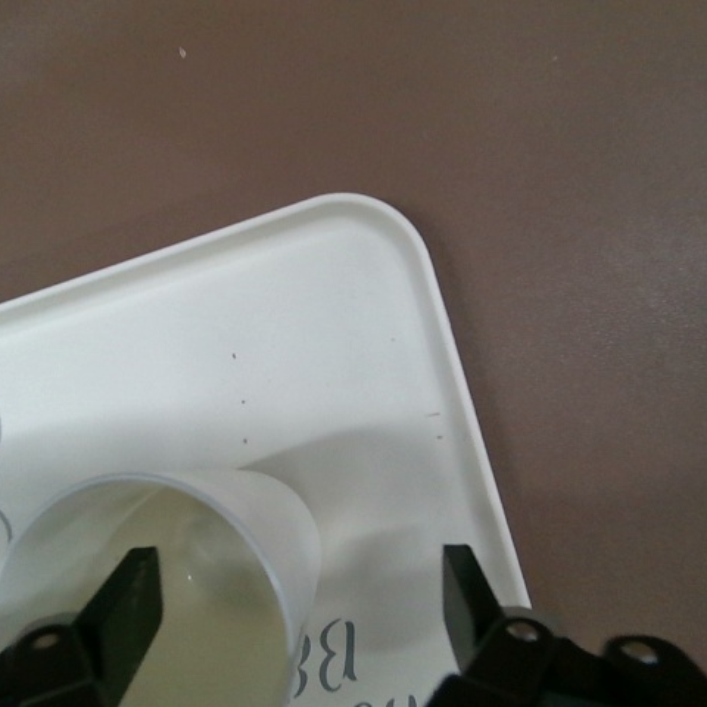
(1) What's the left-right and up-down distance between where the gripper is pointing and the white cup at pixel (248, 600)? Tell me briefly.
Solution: 2.2 cm left and 3.4 cm down.
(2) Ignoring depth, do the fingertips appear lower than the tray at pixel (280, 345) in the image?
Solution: Yes.
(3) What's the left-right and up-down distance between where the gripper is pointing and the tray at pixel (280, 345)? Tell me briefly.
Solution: 1.0 cm left and 5.7 cm up.
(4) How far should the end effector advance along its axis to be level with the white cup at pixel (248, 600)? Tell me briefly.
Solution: 4.0 cm in the pointing direction.
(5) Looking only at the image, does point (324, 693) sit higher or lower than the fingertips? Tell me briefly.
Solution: In the image, point (324, 693) appears lower than the fingertips.
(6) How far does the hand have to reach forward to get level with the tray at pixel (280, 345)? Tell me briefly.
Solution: 5.8 cm along the approach axis.
